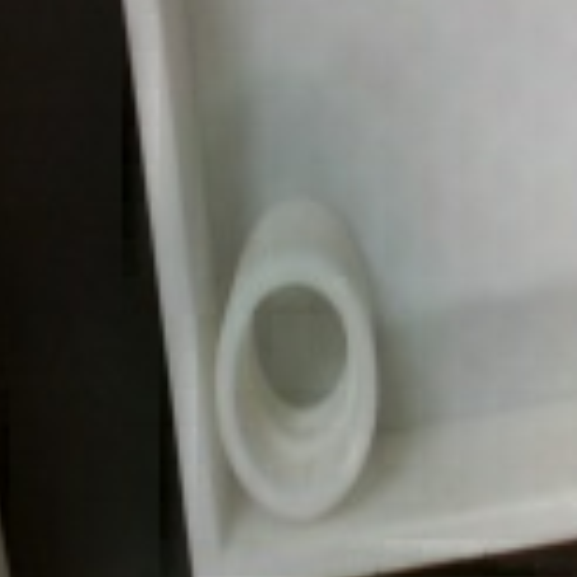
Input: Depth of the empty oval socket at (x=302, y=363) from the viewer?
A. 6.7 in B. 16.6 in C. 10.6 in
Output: A. 6.7 in
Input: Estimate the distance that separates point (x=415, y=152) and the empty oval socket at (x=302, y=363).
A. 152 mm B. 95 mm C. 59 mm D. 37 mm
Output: D. 37 mm
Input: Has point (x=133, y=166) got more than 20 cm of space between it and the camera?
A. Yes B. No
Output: B. No
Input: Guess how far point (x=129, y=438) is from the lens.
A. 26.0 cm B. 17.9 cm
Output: B. 17.9 cm
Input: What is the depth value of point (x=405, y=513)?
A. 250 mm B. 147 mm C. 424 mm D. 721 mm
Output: B. 147 mm
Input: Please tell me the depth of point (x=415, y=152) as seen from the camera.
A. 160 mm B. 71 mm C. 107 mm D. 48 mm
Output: A. 160 mm
